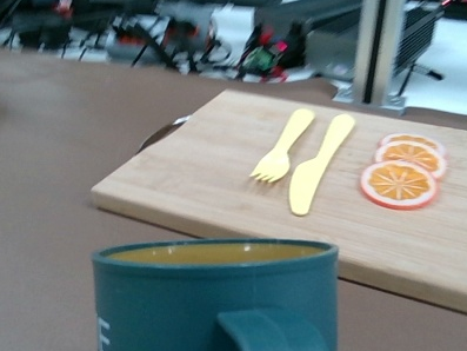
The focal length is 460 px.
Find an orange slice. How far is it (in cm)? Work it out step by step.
Location: (400, 185)
Edge pixels: (360, 184), (437, 184)
Size in the image = 437 - 360 = 77 px
Real size ≈ 5.8 cm
Distance from the camera = focal length * real size / size in the image = 460 * 5.8 / 77 = 34.6 cm
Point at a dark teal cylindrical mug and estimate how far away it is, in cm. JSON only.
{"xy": [217, 329], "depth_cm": 10.6}
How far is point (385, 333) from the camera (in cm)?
25.9
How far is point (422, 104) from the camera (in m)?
0.573
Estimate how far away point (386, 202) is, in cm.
33.2
